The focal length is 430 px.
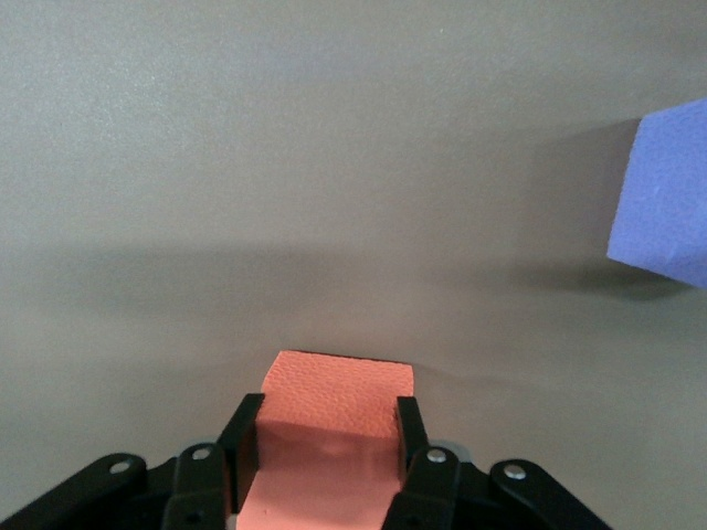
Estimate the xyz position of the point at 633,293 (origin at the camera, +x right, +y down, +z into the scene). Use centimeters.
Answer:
(12.0, 1.0, 18.4)

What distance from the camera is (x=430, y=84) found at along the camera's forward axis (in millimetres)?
172

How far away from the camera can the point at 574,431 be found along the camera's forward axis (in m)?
0.197

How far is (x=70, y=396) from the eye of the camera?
207 mm

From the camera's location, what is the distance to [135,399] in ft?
0.674

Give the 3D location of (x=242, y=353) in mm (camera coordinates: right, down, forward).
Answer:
(-53, 39, 198)

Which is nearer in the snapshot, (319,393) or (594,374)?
(319,393)

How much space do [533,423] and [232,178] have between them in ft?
0.574

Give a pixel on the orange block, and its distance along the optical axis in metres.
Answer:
(337,403), 0.149 metres

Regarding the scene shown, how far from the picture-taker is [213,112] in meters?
0.178

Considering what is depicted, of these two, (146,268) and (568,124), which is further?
(146,268)

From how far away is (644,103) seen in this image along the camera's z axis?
16.9 centimetres

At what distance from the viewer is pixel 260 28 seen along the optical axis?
171 mm

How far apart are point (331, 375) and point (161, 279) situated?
9.1 centimetres

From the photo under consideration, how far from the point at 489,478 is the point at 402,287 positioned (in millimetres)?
92

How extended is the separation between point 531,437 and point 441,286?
0.279ft

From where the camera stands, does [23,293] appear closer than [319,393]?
No

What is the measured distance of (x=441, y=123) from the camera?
17.5 cm
